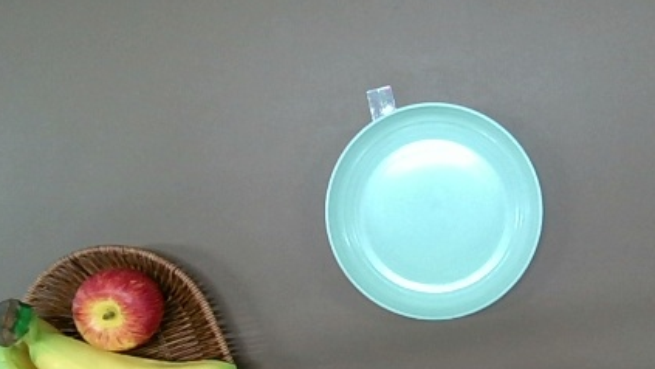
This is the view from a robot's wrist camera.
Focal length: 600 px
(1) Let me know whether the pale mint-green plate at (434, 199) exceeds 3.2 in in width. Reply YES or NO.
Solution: YES
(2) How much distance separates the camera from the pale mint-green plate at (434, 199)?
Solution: The pale mint-green plate at (434, 199) sits about 0.56 m away.
